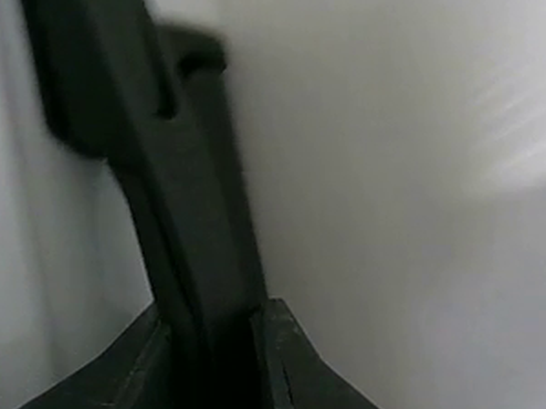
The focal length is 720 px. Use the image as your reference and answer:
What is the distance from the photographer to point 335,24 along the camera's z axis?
0.616 feet

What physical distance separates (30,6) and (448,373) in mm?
128

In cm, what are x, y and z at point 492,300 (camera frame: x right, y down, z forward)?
(5.2, 2.3, 16.8)

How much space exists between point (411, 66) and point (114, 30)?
0.08 meters

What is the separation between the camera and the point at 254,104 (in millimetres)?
202

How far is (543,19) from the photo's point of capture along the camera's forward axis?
0.522 feet

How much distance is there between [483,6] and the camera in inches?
6.55

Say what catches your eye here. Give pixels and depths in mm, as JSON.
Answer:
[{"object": "white shell", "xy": [378, 66], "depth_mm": 182}]

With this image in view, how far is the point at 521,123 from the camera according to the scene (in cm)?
16.3

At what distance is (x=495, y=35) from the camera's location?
165mm

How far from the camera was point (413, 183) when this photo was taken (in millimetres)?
178

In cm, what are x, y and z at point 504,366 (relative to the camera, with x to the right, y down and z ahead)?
(5.5, 3.9, 16.7)

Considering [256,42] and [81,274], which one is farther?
[256,42]

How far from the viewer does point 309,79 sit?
0.632 feet

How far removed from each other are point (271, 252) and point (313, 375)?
10.5 centimetres

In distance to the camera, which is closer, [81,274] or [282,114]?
[81,274]

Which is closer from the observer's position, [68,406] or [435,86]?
[68,406]

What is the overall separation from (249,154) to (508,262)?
0.08m
